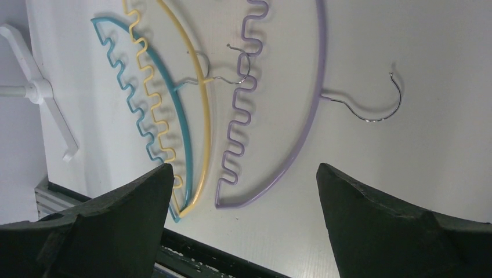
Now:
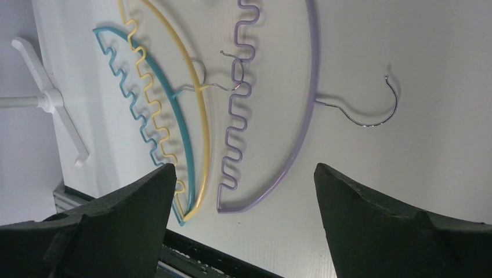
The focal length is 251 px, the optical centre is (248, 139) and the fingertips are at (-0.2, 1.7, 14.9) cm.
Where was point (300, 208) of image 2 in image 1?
[301, 204]
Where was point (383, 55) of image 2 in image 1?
[390, 53]
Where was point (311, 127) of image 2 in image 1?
[315, 122]
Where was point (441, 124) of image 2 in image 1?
[442, 120]
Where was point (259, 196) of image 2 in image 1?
[259, 192]
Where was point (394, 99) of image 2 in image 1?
[398, 95]
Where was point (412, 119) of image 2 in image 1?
[414, 115]
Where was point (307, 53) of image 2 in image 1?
[314, 49]
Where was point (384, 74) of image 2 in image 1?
[390, 71]
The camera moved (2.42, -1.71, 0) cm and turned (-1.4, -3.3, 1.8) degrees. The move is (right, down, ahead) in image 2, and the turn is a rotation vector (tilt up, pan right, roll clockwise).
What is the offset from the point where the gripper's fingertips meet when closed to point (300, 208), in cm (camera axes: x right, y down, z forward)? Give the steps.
Match in image 1: (301, 204)
Lens distortion: small
Corrected for the turn = (301, 204) rotated by (1.4, 3.3, -1.8) degrees = (318, 196)
Disparity in x = 318 - 300 = 18 px
Pixels from centre = 318 - 248 = 70 px
Depth = (focal length * move right - pixels from centre * move ahead) / disparity = (251 * 2.42 - 70 * 0) / 18 = (607.42 - 0) / 18 = 607.42 / 18 = 33.7 cm
Right of the camera ~ 7.1 cm
Down from the camera ~ 9.4 cm
Offset = (right, down, depth) - fingertips = (7.1, 9.4, 33.7) - (-0.2, 1.7, 14.9) = (7.3, 7.7, 18.8) cm
Between the fingers? no
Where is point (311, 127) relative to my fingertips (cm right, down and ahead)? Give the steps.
Match in image 1: (315, 122)
Lens distortion: small
Corrected for the turn = (315, 122) rotated by (1.4, 3.3, -1.8) degrees = (330, 113)
Disparity in x = 330 - 311 = 19 px
Pixels from centre = 330 - 248 = 82 px
Depth = (focal length * move right - pixels from centre * move ahead) / disparity = (251 * 2.42 - 82 * 0) / 19 = (607.42 - 0) / 19 = 607.42 / 19 = 32.0 cm
Right of the camera = (x - centre x) * depth / focal length = (311 - 248) * 32.0 / 251 = 8.0 cm
Down from the camera = (y - centre y) * depth / focal length = (127 - 139) * 32.0 / 251 = -1.5 cm
Offset = (right, down, depth) - fingertips = (8.0, -1.5, 32.0) - (-0.2, 1.7, 14.9) = (8.2, -3.2, 17.1) cm
Between the fingers? no
